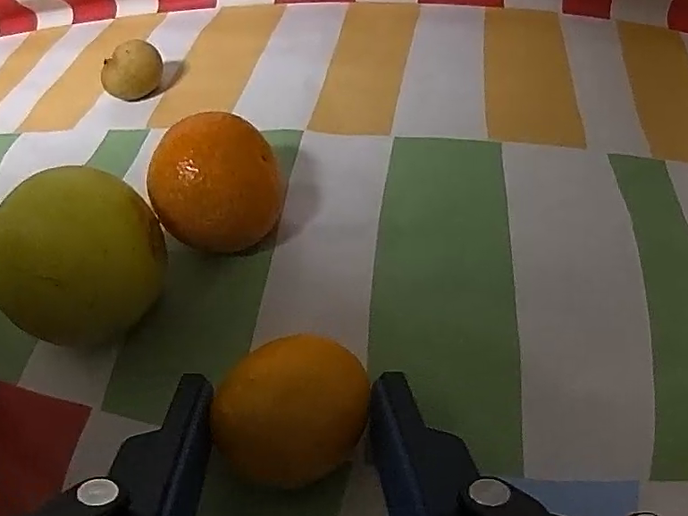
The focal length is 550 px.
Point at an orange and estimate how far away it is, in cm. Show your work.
Location: (216, 183)
Endpoints: (183, 120), (247, 248)
Span in pixels = √((247 - 183)² + (248 - 120)²) = 143 px
Physical span ≈ 4.1 cm
Depth = focal length · physical span / span in pixels = 550 · 4.1 / 143 = 15.8 cm
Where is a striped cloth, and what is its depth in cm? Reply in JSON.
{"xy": [633, 211], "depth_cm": 15.3}
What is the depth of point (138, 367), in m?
0.144
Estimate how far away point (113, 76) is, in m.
0.221
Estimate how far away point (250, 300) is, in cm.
15.4
